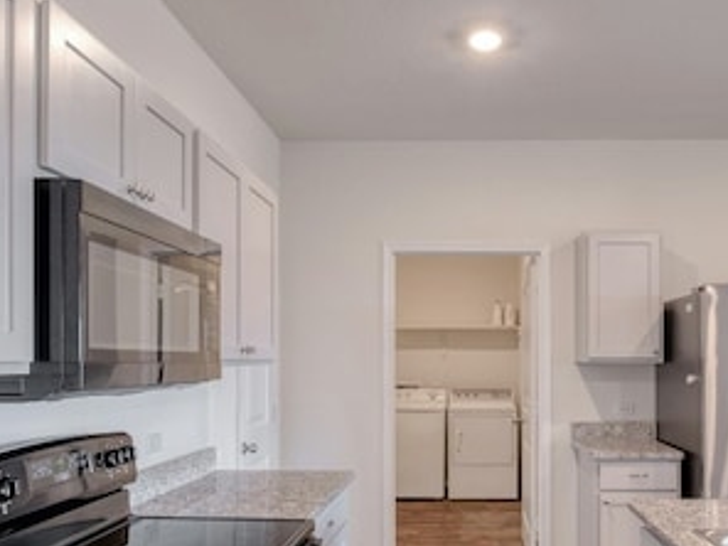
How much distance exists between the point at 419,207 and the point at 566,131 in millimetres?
924

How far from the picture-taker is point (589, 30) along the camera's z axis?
2.57 meters

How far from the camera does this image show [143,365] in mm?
1583

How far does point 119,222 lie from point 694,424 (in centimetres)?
266

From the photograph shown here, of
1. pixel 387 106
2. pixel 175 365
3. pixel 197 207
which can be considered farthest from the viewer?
pixel 387 106

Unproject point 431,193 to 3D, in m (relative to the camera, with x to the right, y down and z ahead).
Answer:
(0.41, -0.44, 3.94)

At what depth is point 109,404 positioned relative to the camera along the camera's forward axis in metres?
2.19

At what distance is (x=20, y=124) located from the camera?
1341 mm

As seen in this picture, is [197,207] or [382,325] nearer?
[197,207]

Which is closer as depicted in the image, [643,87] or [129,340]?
[129,340]

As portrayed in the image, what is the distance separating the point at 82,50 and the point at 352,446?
276cm

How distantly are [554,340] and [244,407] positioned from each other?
1733 millimetres

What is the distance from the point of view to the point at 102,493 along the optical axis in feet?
6.16

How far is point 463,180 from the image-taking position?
3922mm

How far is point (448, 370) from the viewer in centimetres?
649

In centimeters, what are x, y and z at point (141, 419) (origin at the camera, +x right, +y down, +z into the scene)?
(-73, 51, 237)

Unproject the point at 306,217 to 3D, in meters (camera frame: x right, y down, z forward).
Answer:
(-0.30, -0.30, 4.04)

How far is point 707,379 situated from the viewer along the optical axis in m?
2.87

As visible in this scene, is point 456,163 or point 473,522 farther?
point 473,522

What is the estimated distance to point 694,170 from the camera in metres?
3.73

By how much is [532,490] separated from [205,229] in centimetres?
264

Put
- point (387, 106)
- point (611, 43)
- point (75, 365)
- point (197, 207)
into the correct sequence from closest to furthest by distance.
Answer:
point (75, 365), point (197, 207), point (611, 43), point (387, 106)

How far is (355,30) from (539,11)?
703 millimetres
